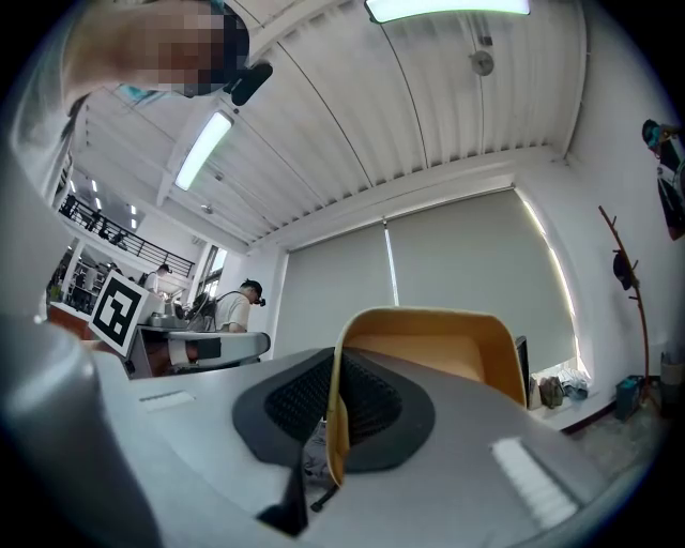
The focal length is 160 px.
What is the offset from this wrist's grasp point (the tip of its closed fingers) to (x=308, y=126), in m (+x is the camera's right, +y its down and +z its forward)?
(-0.302, -1.431, 1.129)

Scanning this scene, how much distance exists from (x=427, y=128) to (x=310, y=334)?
2629 millimetres

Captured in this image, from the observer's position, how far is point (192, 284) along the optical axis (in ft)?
17.270

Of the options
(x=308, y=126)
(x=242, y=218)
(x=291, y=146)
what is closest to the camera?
(x=308, y=126)

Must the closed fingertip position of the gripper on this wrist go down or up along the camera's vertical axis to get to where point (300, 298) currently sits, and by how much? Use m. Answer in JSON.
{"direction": "down", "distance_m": 0.331}

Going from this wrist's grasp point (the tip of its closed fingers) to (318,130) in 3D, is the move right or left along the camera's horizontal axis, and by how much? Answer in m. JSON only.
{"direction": "left", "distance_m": 0.213}

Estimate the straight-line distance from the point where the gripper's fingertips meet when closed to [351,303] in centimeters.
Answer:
176.6

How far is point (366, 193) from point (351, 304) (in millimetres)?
1397

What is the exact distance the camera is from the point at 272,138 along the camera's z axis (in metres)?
1.309

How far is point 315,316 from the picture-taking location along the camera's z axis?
200.1cm

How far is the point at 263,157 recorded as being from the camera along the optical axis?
1.491 metres

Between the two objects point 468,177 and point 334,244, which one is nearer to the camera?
point 468,177

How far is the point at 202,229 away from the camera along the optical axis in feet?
7.554

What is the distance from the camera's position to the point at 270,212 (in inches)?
90.14

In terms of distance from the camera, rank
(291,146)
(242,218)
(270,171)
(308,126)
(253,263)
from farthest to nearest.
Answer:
(253,263), (242,218), (270,171), (291,146), (308,126)

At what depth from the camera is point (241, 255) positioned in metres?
3.025

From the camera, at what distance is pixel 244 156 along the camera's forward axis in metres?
1.443

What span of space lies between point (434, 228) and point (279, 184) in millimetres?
1928

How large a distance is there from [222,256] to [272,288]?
14.169 ft

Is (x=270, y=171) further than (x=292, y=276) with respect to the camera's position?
No

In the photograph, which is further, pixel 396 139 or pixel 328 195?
pixel 328 195

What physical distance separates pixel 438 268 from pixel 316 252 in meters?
1.655

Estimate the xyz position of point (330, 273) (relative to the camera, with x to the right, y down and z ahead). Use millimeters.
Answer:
(-146, 34, 2139)

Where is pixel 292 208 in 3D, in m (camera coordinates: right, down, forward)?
(-0.707, -0.917, 2.234)

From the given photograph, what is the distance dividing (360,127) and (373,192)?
782mm

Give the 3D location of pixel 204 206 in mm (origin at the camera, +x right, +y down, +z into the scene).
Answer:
(-1732, -826, 1626)

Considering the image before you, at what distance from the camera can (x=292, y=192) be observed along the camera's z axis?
197.4cm
